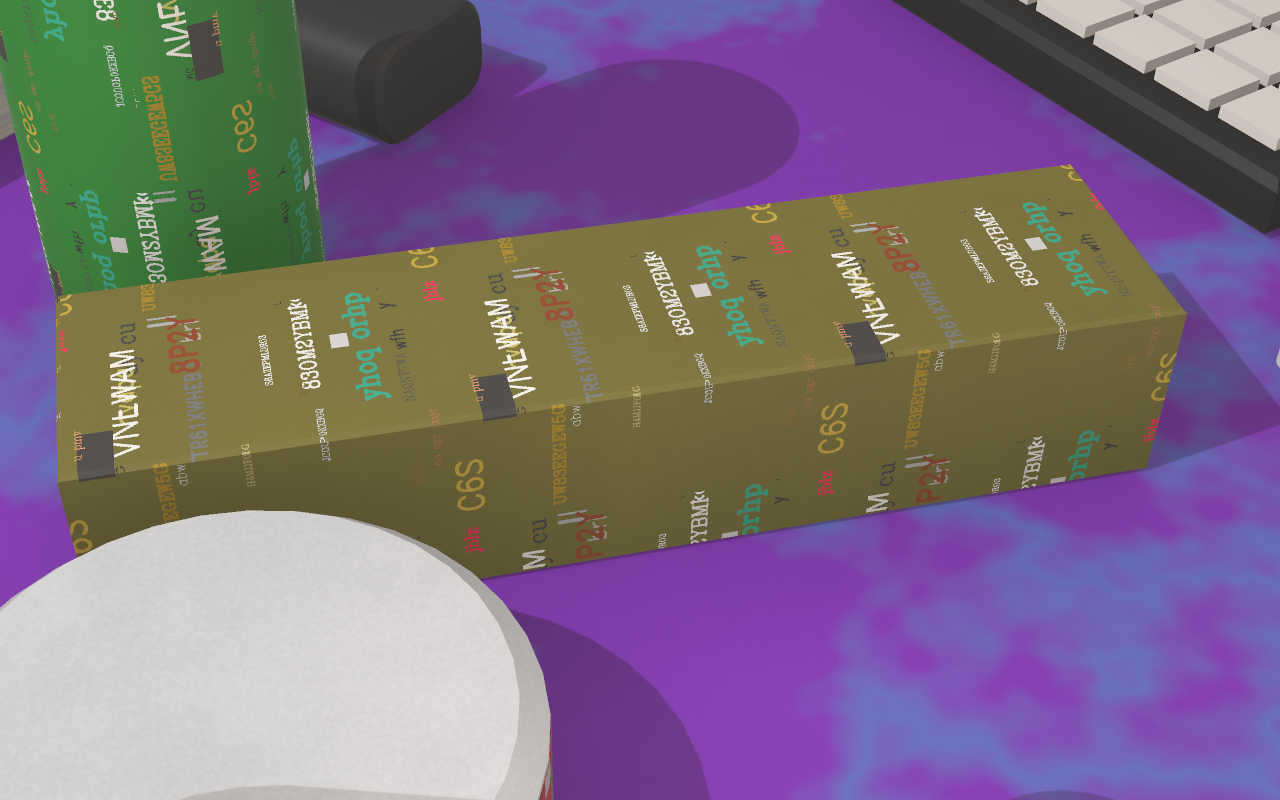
From the viewpoint of this photo, the box located at 631,375 is 289 millimetres away.
The depth of the charger located at 388,61 is 390 millimetres.
Between point 457,537 and point 110,597, the greater distance from the camera belongs to point 457,537.
From where the picture was taken, point 729,575 is about 306 millimetres away.
Point 926,225 is at a depth of 322 millimetres.
Measured from the camera, point 254,476 is 278 millimetres away.
